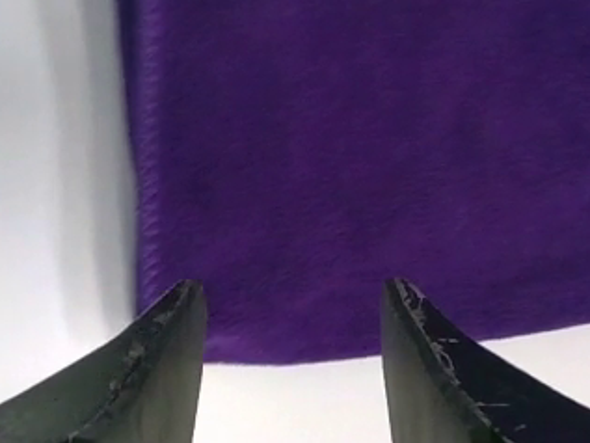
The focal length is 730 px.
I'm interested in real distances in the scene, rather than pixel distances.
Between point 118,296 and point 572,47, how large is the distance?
0.501 ft

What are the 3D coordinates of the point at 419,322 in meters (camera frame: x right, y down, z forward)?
(0.019, 0.016, 0.115)

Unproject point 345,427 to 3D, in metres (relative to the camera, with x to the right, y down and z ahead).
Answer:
(0.016, 0.068, 0.243)

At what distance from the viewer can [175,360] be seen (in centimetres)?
11.5

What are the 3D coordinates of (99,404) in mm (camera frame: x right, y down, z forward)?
(-23, 21, 84)

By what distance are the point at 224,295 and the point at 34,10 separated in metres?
0.088

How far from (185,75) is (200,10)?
0.055 ft

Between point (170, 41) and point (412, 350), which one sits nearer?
point (412, 350)

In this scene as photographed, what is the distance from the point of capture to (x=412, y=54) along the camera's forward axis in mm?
203

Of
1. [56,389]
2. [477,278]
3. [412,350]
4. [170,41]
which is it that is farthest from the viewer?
[477,278]

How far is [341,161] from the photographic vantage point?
20.3 centimetres

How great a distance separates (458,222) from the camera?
218 mm

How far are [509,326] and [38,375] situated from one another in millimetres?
147

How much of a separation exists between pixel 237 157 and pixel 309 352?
0.206 feet

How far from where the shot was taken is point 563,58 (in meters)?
0.217

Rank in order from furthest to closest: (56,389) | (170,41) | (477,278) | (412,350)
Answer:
(477,278)
(170,41)
(412,350)
(56,389)

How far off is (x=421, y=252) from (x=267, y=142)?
5.9cm

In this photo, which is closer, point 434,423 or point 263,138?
point 434,423

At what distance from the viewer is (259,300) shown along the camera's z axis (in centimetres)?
20.3

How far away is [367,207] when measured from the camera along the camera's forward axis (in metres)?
0.208

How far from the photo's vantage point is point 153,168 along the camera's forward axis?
0.614 feet

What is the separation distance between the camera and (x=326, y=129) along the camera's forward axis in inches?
7.89

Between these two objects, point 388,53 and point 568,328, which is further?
point 568,328
